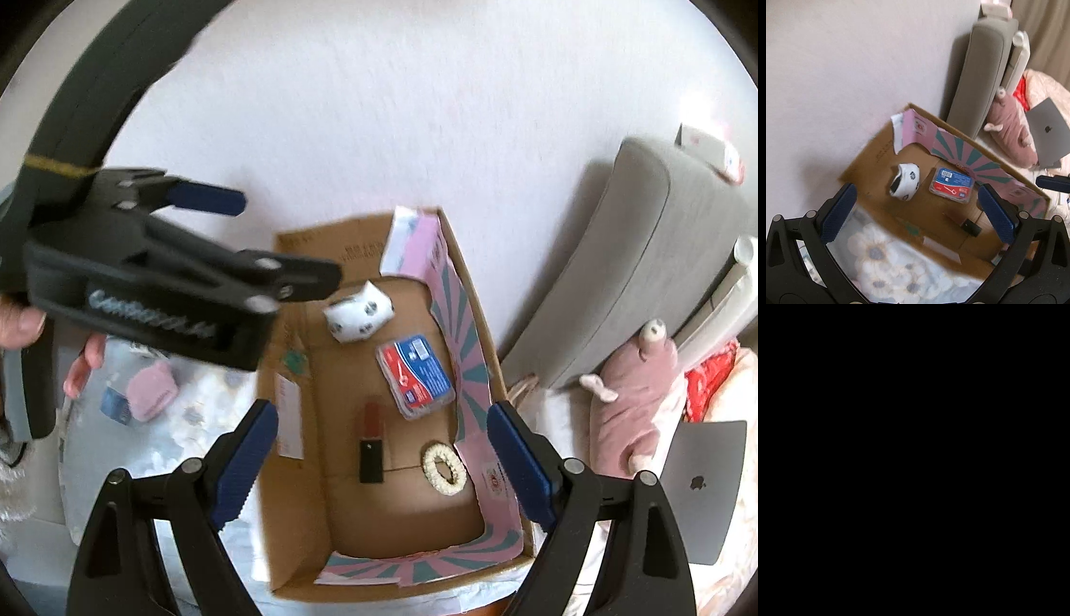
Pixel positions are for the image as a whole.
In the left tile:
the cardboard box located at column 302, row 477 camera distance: 20.7 cm.
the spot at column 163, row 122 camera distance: 17.0 cm.
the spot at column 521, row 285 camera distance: 46.1 cm.
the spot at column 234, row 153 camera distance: 22.0 cm.
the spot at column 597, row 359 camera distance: 40.1 cm.
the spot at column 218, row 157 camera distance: 21.8 cm.
